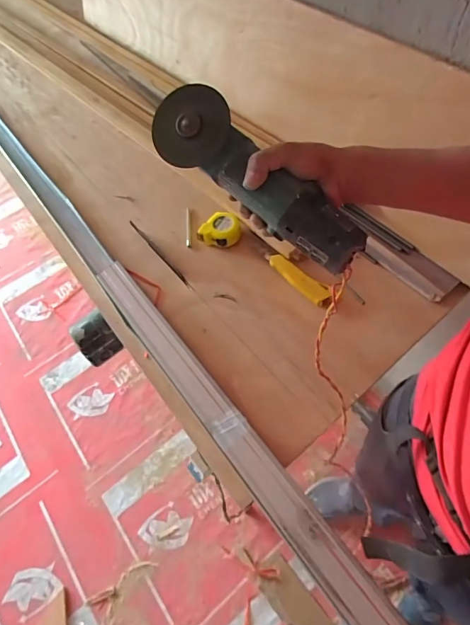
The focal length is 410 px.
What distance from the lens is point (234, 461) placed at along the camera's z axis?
0.61 m

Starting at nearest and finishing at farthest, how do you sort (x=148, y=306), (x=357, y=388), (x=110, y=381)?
(x=357, y=388), (x=148, y=306), (x=110, y=381)

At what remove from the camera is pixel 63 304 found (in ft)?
6.19

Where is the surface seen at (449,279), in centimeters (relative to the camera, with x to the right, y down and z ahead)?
(37.9, -6.3, 72.7)

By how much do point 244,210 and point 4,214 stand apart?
2198mm

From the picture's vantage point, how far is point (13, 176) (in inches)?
40.33

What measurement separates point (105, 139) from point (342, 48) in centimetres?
67.5

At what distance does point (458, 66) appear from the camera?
55.7cm

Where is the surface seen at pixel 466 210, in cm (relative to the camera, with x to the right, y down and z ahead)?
(24.8, -11.1, 43.0)

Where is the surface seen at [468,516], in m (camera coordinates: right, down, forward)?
(0.204, 0.175, 0.384)

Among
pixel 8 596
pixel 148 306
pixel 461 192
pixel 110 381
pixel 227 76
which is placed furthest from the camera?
pixel 110 381

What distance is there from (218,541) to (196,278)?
97.3cm

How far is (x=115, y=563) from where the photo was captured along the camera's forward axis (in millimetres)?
1371

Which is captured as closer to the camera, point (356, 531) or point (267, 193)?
point (267, 193)

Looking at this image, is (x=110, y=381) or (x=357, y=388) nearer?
(x=357, y=388)

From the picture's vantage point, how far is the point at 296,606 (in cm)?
129.2

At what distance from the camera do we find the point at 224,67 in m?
0.95

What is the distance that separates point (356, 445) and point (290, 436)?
86.0 cm

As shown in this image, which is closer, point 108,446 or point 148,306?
point 148,306

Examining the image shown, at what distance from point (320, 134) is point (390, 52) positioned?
0.708 ft

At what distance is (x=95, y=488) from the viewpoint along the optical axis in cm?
148.3

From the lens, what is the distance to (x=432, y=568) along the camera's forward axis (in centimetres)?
41.8

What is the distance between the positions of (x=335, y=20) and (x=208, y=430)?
2.400 ft
